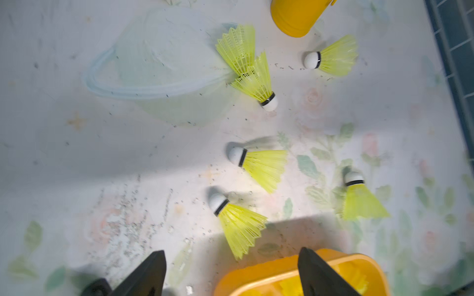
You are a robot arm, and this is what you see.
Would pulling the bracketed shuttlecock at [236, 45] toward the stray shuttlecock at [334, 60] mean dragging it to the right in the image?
yes
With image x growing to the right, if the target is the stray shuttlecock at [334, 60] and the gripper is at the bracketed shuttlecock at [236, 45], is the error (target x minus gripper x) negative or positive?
positive
